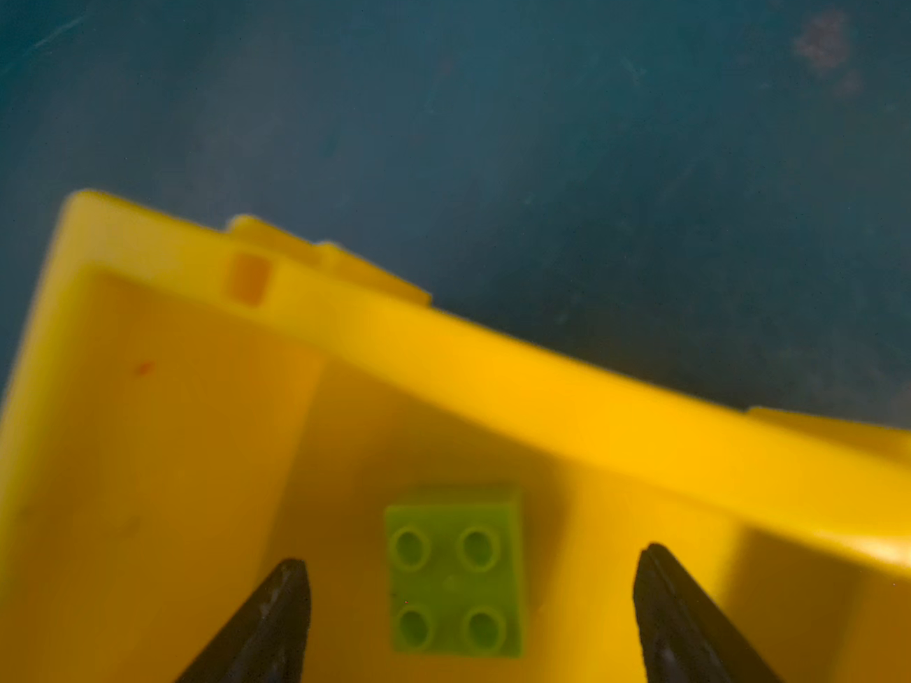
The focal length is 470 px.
Compared with the fingertips, the lime green lego sits off to the side by 2 millimetres to the left.
The depth at the lime green lego is 110 millimetres.
